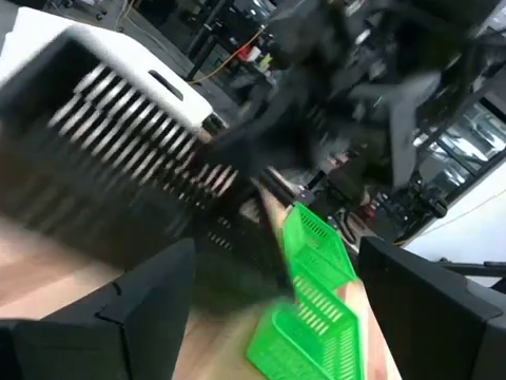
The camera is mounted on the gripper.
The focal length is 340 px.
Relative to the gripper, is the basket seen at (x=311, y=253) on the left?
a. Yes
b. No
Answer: b
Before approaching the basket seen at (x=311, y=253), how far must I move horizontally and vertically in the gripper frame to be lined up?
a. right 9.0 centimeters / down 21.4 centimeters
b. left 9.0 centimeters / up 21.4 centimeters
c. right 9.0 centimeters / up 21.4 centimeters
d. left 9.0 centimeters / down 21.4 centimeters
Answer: a
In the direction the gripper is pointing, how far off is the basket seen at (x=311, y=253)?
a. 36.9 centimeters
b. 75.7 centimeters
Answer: a
